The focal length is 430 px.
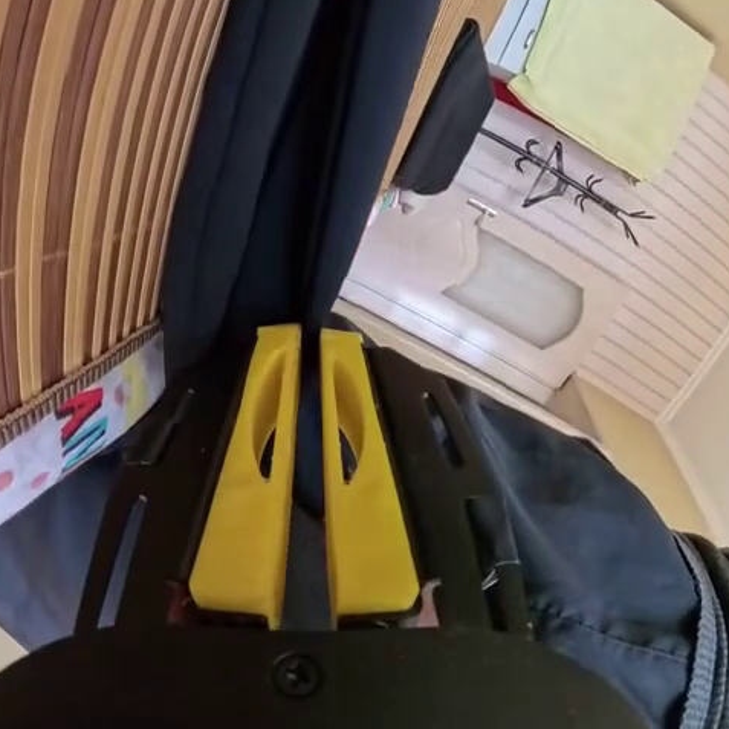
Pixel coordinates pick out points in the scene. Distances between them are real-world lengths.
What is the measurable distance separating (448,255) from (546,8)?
1.647 m

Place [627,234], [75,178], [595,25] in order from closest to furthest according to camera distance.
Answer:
[75,178]
[595,25]
[627,234]

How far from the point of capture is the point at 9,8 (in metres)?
0.056

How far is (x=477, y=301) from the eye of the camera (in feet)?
9.787

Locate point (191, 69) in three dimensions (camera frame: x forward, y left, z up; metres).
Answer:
(0.139, 0.067, 0.119)

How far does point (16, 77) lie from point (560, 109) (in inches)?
99.66

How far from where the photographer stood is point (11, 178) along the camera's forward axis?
0.087 metres

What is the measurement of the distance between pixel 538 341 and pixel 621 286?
28.07 inches

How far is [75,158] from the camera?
4.22 inches

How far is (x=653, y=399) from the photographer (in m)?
3.036

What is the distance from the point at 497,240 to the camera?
2.709m

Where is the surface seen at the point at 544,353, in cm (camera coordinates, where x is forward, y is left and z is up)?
(308.3, -134.7, 6.9)

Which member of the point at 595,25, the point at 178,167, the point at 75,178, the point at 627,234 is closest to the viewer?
the point at 75,178

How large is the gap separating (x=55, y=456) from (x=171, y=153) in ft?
0.494

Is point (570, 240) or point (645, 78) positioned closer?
point (645, 78)

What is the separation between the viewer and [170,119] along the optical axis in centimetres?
14.5

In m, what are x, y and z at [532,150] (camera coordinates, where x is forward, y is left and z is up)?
(2.289, -1.031, 1.251)

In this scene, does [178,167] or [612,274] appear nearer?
[178,167]

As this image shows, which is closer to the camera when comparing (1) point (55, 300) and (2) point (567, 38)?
(1) point (55, 300)

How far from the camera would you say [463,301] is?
3.002 metres

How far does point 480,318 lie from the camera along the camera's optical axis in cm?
304.3

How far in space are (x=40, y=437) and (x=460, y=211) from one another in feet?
9.180

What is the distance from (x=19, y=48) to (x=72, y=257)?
77mm
